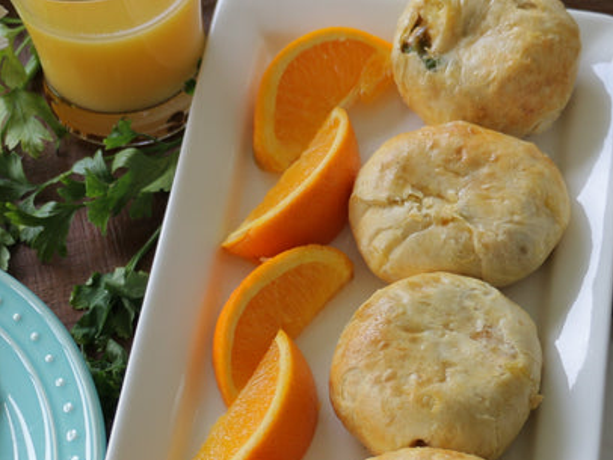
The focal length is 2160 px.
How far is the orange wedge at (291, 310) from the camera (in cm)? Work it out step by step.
Edges: (215, 380), (343, 252)
Real size: about 6.8 cm
Size in pixels = sqrt((343 - 215)^2 + (380 - 252)^2) = 181 px
Depth = focal length * real size / size in pixels = 2160 * 6.8 / 181 = 81.1 cm
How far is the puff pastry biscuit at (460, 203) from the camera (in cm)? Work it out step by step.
Edges: (348, 208), (570, 208)
Real size: about 8.4 cm
Size in pixels = 570 - 348 = 222 px
Depth = focal length * real size / size in pixels = 2160 * 8.4 / 222 = 81.7 cm
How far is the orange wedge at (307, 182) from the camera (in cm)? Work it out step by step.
Edges: (348, 112), (229, 253)
Real size: about 7.1 cm
Size in pixels = sqrt((348 - 229)^2 + (253 - 112)^2) = 185 px
Depth = focal length * real size / size in pixels = 2160 * 7.1 / 185 = 82.9 cm
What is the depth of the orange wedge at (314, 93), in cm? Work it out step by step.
Edges: (253, 151), (390, 43)
Real size: about 7.0 cm
Size in pixels = sqrt((390 - 253)^2 + (151 - 43)^2) = 174 px
Depth = focal length * real size / size in pixels = 2160 * 7.0 / 174 = 86.9 cm
